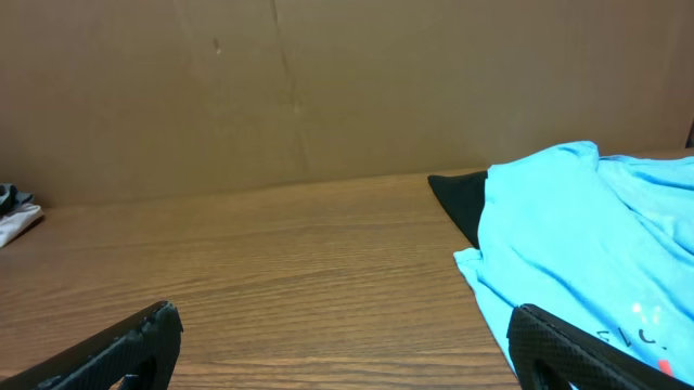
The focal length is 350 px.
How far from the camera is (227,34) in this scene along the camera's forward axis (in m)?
0.535

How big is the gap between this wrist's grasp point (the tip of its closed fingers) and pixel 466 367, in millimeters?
230

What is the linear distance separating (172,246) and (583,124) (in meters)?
0.693

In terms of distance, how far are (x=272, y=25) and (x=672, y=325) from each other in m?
0.571

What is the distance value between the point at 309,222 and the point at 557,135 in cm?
45.6

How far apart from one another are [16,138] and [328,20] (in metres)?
0.591

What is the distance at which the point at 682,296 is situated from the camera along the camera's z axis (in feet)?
0.968

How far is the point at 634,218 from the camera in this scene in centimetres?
38.8

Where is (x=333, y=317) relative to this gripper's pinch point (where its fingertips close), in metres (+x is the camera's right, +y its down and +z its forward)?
(-0.010, 0.086, 0.247)

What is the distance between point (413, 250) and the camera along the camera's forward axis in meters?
0.424

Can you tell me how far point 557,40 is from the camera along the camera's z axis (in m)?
0.539

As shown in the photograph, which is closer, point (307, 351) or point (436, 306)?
point (307, 351)

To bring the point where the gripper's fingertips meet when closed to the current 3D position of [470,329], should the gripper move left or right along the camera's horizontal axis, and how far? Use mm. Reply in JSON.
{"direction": "right", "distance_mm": 112}

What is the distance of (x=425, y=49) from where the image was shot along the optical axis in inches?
21.50

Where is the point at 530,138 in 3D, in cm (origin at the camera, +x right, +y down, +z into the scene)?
(32.6, -9.7, 61.0)

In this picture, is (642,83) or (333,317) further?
(642,83)

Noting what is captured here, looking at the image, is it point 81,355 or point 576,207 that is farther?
point 576,207

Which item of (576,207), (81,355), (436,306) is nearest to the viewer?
(81,355)

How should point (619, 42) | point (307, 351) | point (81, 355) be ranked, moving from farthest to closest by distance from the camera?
point (619, 42)
point (307, 351)
point (81, 355)

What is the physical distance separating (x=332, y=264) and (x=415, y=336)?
0.140 metres

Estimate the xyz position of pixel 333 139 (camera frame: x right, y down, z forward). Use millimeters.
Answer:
(-18, -95, 615)

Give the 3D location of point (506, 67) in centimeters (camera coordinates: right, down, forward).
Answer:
(26.1, -20.1, 55.8)

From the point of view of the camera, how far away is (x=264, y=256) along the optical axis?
1.490 ft

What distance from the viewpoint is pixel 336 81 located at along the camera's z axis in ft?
1.873

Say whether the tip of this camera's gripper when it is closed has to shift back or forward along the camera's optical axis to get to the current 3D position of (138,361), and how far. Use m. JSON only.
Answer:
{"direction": "back", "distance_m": 0.018}

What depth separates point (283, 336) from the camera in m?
0.330

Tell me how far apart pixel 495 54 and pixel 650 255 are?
353 millimetres
